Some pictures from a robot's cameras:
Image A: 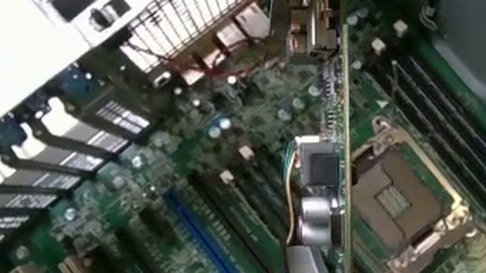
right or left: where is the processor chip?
right
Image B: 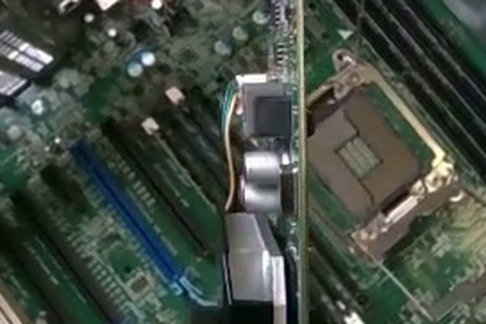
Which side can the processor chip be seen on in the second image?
right
